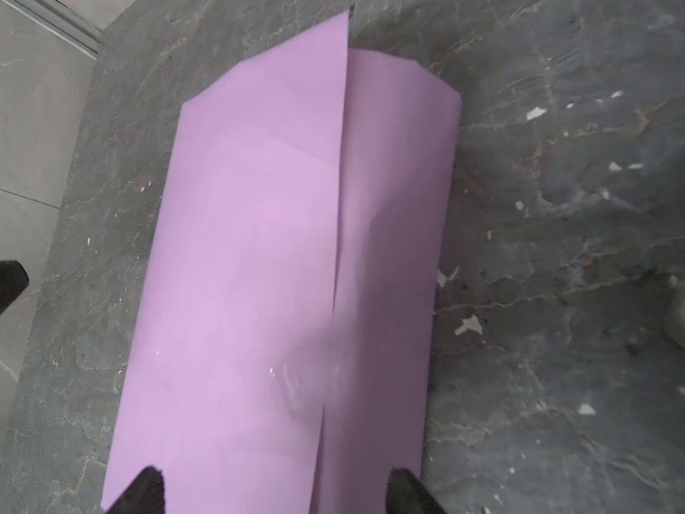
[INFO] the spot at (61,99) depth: 58 cm.
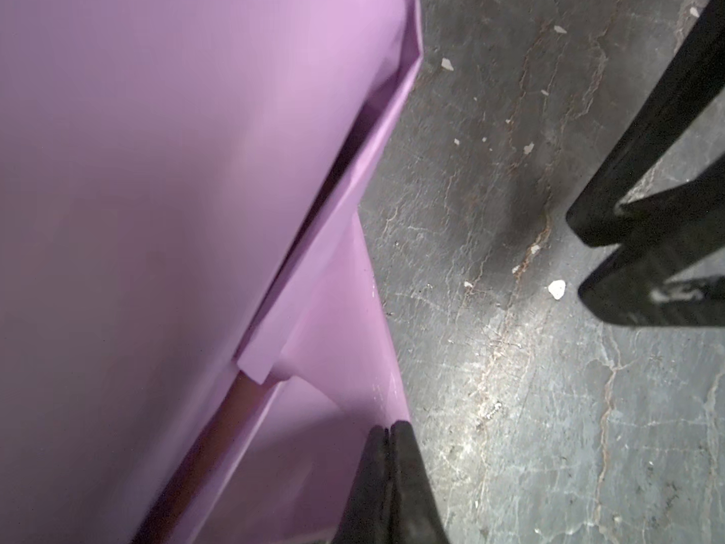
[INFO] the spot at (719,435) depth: 13 cm.
